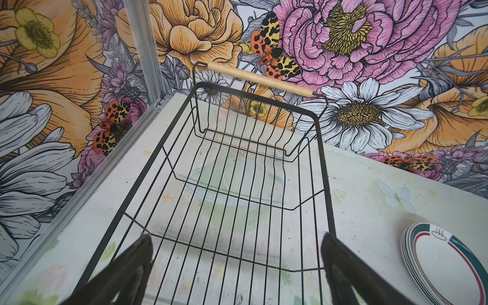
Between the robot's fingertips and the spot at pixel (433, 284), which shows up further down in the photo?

The spot at pixel (433, 284).

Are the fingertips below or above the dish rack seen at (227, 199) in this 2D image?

Below.

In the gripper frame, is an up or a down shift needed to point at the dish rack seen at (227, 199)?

Down.

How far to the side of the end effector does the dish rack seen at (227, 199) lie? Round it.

2 cm left.

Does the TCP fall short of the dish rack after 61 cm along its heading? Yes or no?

No.

